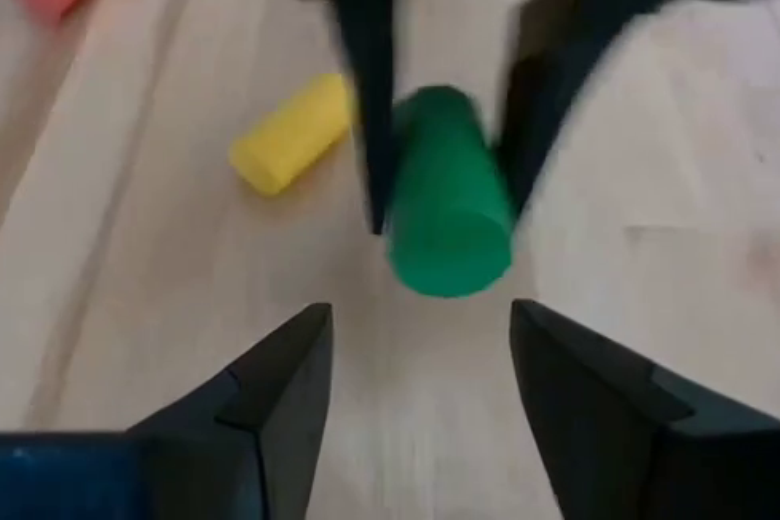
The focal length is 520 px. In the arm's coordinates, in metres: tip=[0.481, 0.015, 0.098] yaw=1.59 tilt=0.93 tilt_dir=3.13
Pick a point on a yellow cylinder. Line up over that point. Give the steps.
Yellow cylinder: pixel (305, 128)
Where the gripper would land: (384, 429)
Offset right in the image ≈ -0.036 m
Offset up in the image ≈ 0.118 m
Image right, in the arm's axes = (cos(yaw), sin(yaw)) = (cos(1.59), sin(1.59)) = (-0.019, 1.000)
Image up, in the arm's axes = (-sin(yaw), cos(yaw)) = (-1.000, -0.019)
Move = offset right × image right + offset up × image up = -0.036 × (-0.019, 1.000) + 0.118 × (-1.000, -0.019) = (-0.117, -0.038) m
New position = tip + move = (0.481, 0.015) + (-0.117, -0.038) = (0.364, -0.023) m
Distance to move = √((-0.117)² + (-0.038)²) = 0.123 m
Lined up to begin with (within 0.02 m)? 0.123 ≥ 0.02, so no
